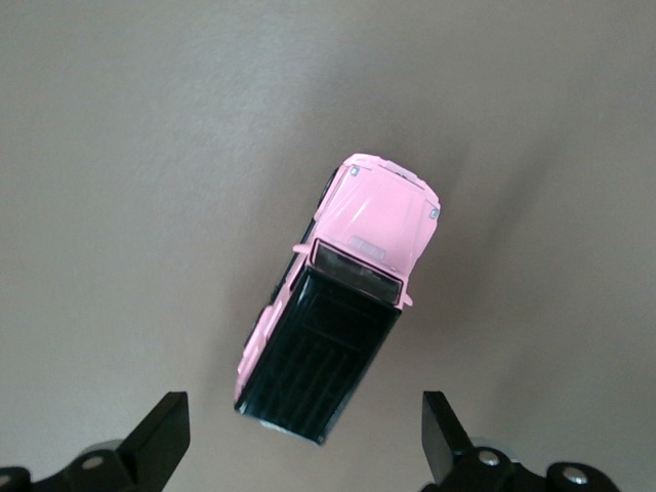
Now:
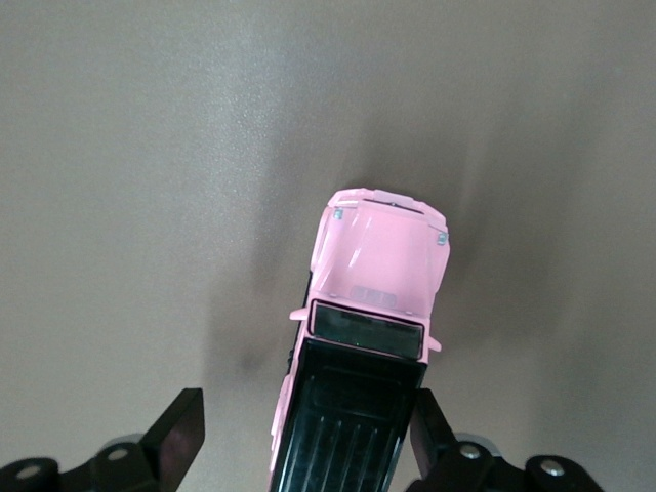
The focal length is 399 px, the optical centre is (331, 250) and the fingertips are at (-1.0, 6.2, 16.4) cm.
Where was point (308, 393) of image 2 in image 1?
[298, 313]
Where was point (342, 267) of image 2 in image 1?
[347, 216]
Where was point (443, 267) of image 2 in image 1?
[428, 238]
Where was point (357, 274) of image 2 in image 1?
[358, 225]
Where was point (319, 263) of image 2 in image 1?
[327, 209]
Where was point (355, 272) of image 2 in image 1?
[357, 223]
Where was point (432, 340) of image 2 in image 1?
[406, 296]
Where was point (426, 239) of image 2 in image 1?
[421, 210]
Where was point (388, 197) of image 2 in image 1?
[398, 169]
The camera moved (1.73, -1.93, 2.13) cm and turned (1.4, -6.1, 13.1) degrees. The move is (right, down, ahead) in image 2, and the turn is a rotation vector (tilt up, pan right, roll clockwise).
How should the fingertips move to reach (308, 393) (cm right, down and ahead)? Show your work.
Same point in image 1: (298, 313)
Lens distortion: small
With the camera's turn undone = (298, 313) rotated by (-1.4, 6.1, -13.1) degrees = (356, 324)
Parallax in y = 324 − 393 = -69 px
Pixels from centre = 324 − 250 = 74 px
Depth = (focal length × move down − pixels from centre × move ahead) ÷ parallax = (399 × (-1.93) − 74 × 2.13) ÷ (-69) = (-770.07 − 157.62) ÷ (-69) = -927.69 ÷ (-69) = 13.4 cm
Right of the camera = (x − centre x) × depth ÷ focal length = (308 − 331) × 13.4 ÷ 399 = -0.8 cm
Down from the camera = (y − centre y) × depth ÷ focal length = (393 − 250) × 13.4 ÷ 399 = 4.8 cm
From the fingertips = (right, down, depth) − fingertips = (-0.8, 4.8, 13.4) − (-1.0, 6.2, 16.4) = (0.2, -1.4, -3.0) cm
Would closing now pinch that exact spot? maybe
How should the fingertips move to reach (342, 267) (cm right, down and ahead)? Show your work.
Same point in image 1: (347, 216)
Lens distortion: small
With the camera's turn undone = (347, 216) rotated by (-1.4, 6.1, -13.1) degrees = (382, 218)
Parallax in y = 218 − 267 = -49 px
Pixels from centre = 218 − 250 = -32 px
Depth = (focal length × move down − pixels from centre × move ahead) ÷ parallax = (399 × (-1.93) − (-32) × 2.13) ÷ (-49) = (-770.07 − (-68.16)) ÷ (-49) = -701.91 ÷ (-49) = 14.3 cm
Right of the camera = (x − centre x) × depth ÷ focal length = (342 − 331) × 14.3 ÷ 399 = 0.4 cm
Down from the camera = (y − centre y) × depth ÷ focal length = (267 − 250) × 14.3 ÷ 399 = 0.6 cm
From the fingertips = (right, down, depth) − fingertips = (0.4, 0.6, 14.3) − (-1.0, 6.2, 16.4) = (1.4, -5.6, -2.1) cm
Would closing now pinch that exact spot? no
